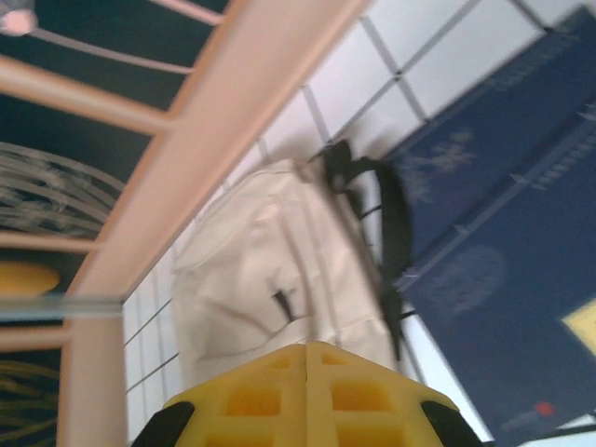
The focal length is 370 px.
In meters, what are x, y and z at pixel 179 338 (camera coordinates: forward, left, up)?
(0.563, 0.182, -0.171)

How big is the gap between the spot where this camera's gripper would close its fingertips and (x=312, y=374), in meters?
0.022

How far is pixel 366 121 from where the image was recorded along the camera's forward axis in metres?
0.366

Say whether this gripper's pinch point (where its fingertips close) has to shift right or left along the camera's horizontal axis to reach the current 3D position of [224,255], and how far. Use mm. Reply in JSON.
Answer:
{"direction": "left", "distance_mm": 96}

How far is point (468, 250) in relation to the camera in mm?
261

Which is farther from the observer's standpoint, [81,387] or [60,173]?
[81,387]

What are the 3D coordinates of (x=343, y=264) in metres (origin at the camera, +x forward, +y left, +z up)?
(0.331, -0.041, -0.034)

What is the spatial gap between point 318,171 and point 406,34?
0.496 feet

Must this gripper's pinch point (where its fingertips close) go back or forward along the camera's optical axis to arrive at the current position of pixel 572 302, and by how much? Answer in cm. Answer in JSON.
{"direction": "forward", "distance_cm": 11.5}

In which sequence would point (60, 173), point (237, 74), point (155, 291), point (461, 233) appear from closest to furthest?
1. point (461, 233)
2. point (237, 74)
3. point (60, 173)
4. point (155, 291)

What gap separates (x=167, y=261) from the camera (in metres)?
0.701

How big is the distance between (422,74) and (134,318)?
2.447ft

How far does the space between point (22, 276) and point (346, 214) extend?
0.725 m

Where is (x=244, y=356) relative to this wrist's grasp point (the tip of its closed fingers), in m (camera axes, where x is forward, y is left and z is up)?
(0.329, 0.063, -0.114)

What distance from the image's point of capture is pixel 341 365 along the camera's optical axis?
0.252 feet

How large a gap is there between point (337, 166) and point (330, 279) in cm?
10.8

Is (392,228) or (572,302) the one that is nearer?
(572,302)

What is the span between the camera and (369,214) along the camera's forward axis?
0.349 metres

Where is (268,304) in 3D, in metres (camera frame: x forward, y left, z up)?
(0.400, 0.032, -0.084)

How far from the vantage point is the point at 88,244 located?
69.4 centimetres

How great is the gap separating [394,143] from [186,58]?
10.28 inches

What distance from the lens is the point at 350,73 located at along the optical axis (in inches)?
15.42

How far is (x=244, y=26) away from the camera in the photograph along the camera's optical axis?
1.326 feet

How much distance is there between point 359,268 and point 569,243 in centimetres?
15.1

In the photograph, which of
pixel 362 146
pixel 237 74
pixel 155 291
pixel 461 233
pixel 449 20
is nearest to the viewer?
pixel 461 233

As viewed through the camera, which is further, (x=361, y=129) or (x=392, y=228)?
(x=361, y=129)

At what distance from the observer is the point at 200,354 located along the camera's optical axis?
50.4 cm
